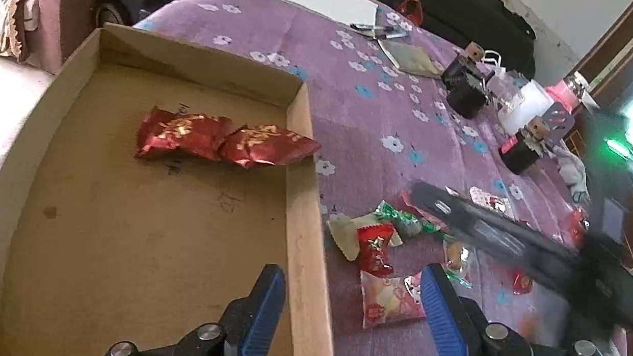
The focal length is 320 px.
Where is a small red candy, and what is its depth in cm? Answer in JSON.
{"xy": [374, 238], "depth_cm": 23.2}
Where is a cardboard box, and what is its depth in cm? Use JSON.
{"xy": [97, 247], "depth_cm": 14.0}
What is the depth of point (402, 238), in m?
0.273
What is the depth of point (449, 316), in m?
0.085
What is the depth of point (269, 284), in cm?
10.2
